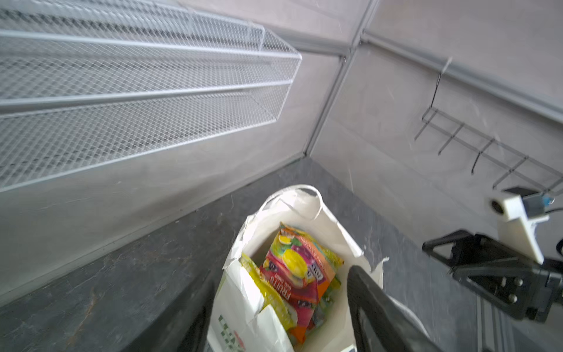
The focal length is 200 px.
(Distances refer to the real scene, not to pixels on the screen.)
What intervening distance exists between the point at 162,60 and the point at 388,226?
0.79m

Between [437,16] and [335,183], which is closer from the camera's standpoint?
[437,16]

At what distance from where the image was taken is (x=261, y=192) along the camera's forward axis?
65.6cm

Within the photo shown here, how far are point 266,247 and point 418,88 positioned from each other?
0.63 m

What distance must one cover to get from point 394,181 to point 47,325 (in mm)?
924

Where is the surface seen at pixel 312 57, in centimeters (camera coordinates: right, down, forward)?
(9.1, -30.0, 58.0)

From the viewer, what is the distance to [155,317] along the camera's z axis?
0.36 meters

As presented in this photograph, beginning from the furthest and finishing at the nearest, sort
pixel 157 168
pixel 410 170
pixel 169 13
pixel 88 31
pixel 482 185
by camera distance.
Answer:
pixel 410 170, pixel 482 185, pixel 157 168, pixel 169 13, pixel 88 31

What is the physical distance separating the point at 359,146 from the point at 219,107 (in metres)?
0.60

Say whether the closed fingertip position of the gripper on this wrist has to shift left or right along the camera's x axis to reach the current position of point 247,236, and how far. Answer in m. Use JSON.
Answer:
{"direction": "left", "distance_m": 0.046}

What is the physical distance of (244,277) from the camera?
220 mm

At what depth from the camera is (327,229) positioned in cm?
34.2

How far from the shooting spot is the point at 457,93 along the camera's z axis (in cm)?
55.5

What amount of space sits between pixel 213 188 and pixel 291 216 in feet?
1.04

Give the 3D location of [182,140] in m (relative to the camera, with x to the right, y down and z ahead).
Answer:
(-0.144, -0.035, 0.286)

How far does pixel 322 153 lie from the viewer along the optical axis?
91.0 centimetres

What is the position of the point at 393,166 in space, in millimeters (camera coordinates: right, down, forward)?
(414, 1, 727)

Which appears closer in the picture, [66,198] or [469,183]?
[66,198]

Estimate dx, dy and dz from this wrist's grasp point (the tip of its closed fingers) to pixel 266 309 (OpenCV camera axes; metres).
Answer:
(-0.015, 0.088, 0.110)

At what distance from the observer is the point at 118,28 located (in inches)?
9.28

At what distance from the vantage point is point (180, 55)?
327 millimetres

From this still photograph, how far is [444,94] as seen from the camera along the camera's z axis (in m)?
0.57

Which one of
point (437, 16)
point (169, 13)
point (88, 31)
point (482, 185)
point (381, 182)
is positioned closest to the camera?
point (88, 31)

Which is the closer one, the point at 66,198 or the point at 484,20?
the point at 66,198

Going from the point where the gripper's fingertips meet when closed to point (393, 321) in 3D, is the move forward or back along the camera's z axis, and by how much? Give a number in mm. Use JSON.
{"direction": "back", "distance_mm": 32}

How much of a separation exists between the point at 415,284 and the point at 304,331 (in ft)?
1.42

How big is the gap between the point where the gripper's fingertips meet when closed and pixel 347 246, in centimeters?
25.9
